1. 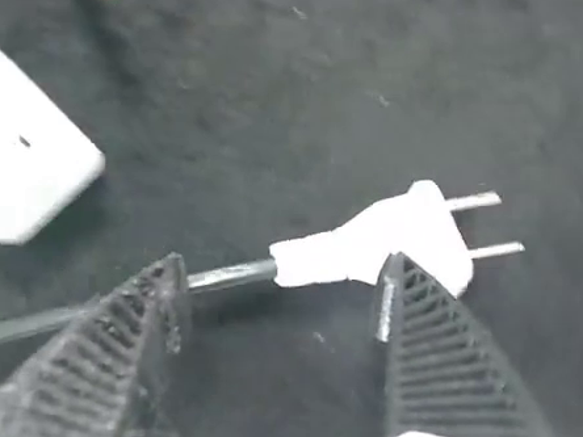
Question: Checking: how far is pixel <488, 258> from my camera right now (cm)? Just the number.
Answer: 14.5

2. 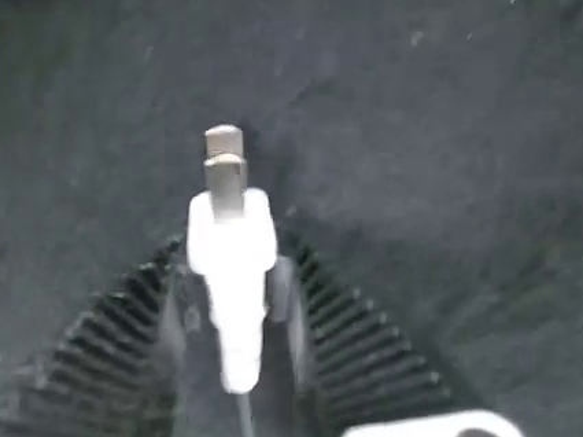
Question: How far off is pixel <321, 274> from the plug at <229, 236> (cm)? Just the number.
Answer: 1.8

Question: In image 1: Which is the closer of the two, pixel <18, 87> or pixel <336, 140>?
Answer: pixel <18, 87>

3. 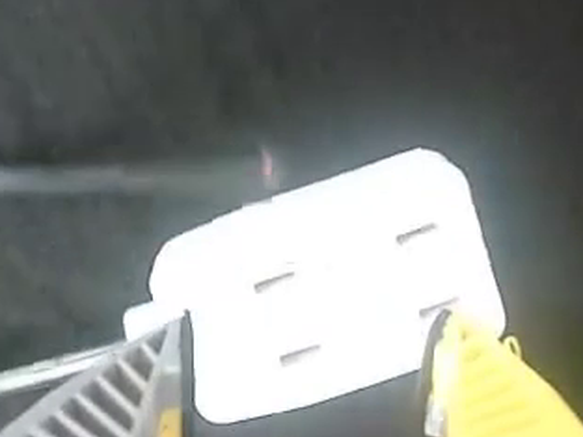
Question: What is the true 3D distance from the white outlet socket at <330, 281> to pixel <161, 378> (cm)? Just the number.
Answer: 3.2

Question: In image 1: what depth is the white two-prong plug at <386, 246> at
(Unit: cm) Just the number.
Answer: 13.6

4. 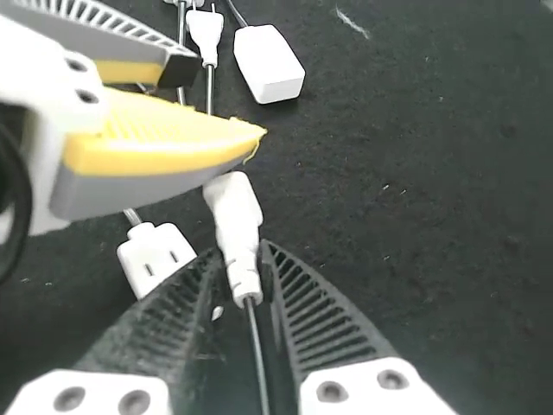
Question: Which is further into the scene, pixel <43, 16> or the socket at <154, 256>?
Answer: socket at <154, 256>

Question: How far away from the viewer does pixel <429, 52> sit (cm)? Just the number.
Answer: 29.4

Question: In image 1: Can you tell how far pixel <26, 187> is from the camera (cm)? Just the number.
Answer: 11.9

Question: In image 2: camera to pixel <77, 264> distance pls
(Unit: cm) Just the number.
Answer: 13.0

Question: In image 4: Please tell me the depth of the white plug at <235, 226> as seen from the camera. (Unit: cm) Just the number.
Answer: 12.4

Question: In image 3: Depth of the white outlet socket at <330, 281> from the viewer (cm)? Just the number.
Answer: 13.1

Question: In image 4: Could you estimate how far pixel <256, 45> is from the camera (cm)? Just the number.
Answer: 23.9

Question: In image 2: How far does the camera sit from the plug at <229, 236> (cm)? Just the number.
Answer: 11.1

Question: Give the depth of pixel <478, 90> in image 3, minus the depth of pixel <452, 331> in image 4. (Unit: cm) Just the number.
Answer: -6.6

